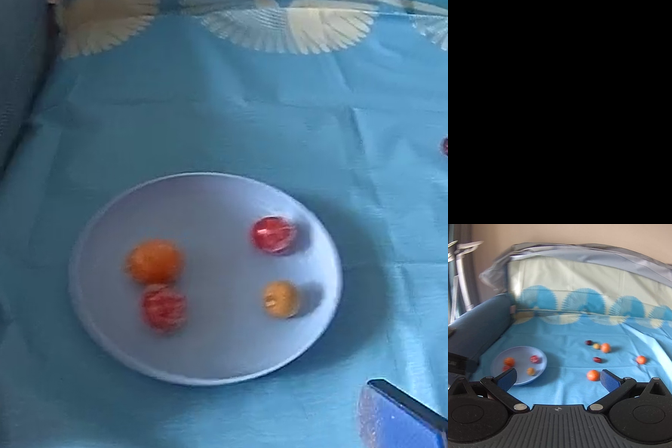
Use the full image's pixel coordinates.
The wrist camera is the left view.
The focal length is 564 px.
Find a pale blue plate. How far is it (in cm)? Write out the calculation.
Position in the image: (194, 356)
Edge pixels: (68, 279), (341, 279)
Apparent size = 341 - 68 = 273 px
Physical size ≈ 20.1 cm
Depth = focal length × physical size / apparent size = 564 × 20.1 / 273 = 41.5 cm
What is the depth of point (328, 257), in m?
0.420
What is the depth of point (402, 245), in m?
0.455
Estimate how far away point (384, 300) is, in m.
0.418
